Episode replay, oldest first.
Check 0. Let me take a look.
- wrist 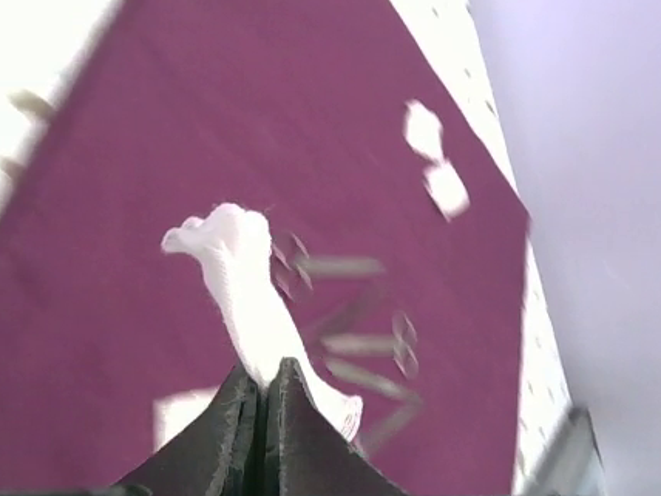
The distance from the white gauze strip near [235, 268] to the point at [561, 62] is 790 mm.
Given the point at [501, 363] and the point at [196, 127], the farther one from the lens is the point at [501, 363].
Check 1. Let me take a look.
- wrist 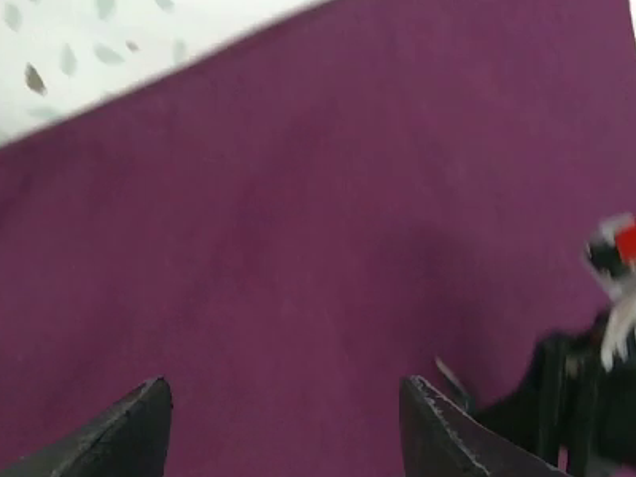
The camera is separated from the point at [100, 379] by 299 mm.
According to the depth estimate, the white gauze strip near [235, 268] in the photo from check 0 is 135 mm from the camera.
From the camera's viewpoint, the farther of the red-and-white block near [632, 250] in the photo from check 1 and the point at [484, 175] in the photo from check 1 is the point at [484, 175] in the photo from check 1.
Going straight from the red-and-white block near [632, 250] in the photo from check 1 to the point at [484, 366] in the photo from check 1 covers 170 mm.
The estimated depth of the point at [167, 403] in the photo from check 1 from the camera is 142 mm.
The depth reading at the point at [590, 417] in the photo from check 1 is 325 mm.
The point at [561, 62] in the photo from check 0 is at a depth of 810 mm.
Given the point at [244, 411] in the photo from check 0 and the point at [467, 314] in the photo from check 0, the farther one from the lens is the point at [467, 314] in the photo from check 0.
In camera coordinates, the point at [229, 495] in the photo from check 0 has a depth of 70 mm.
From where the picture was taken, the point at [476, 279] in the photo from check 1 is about 452 mm away.
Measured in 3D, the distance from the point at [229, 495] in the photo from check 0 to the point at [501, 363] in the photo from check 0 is 674 mm.
